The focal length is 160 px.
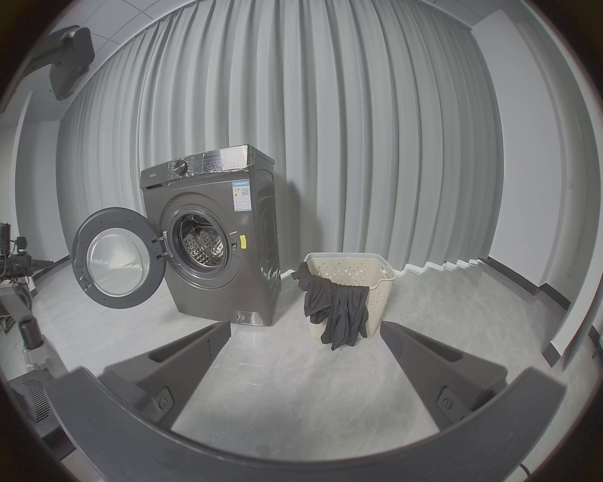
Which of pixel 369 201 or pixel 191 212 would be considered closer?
pixel 191 212

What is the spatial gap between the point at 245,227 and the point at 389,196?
989mm

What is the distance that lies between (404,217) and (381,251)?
1.043ft

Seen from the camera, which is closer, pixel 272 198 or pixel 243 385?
pixel 243 385

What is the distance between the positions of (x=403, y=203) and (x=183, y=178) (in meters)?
1.361

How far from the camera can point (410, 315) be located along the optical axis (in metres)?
0.793

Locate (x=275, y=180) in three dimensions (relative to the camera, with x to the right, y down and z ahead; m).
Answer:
(-0.176, -0.402, 1.054)

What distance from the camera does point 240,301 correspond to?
2.391 ft

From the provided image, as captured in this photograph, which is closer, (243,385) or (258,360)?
(243,385)

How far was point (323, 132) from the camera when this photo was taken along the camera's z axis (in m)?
0.979

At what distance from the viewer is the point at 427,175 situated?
3.353 ft

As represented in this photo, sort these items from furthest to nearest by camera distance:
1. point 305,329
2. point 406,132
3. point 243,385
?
point 406,132 → point 305,329 → point 243,385

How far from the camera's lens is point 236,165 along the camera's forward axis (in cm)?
52.1

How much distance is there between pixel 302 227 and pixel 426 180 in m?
1.039

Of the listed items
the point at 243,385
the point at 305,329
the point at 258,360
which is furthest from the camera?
the point at 305,329

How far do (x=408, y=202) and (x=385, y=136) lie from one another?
19.99 inches

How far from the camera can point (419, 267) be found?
1.245 m

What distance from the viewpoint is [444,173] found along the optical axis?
1.005m

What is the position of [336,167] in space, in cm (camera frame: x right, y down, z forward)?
(22.6, -48.3, 100.9)

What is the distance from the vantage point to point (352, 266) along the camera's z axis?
2.713ft

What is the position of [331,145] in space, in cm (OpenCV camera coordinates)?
(19.5, -62.8, 97.5)

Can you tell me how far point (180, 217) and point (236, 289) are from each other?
0.411 meters

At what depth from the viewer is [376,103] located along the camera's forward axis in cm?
87.5
